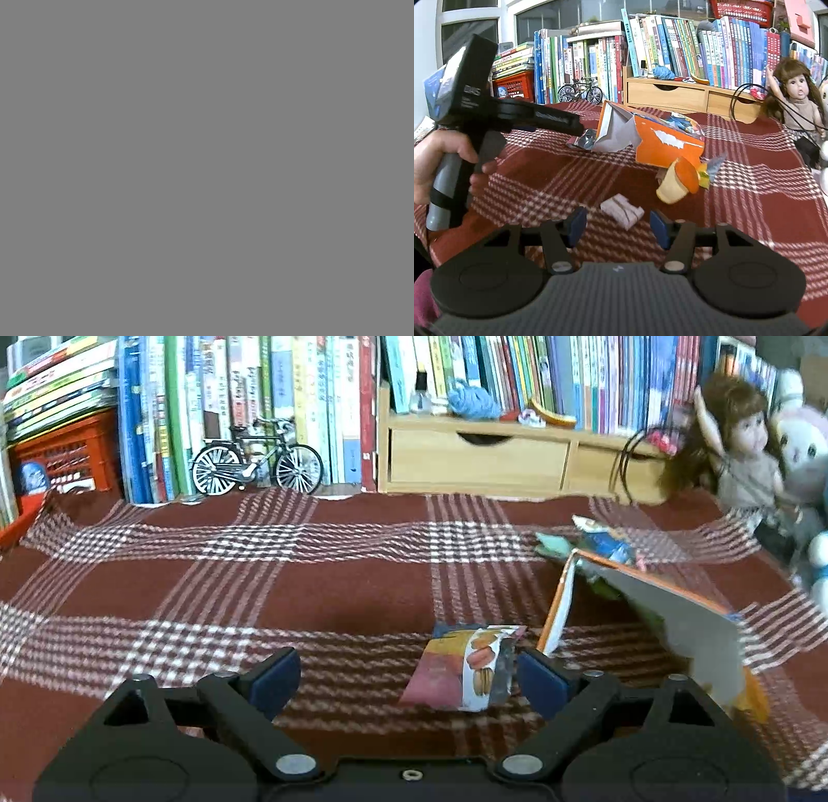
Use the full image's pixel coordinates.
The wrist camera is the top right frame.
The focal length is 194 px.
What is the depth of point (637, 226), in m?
0.19
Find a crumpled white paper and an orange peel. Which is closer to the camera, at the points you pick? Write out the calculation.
Crumpled white paper: at (622, 211), depth: about 19.2 cm
Orange peel: at (678, 184), depth: about 21.7 cm
Depths: 19.2 < 21.7
Closer to the camera: crumpled white paper
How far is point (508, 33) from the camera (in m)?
0.76
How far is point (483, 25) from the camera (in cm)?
63.2
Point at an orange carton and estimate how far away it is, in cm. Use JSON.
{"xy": [662, 145], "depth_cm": 22.1}
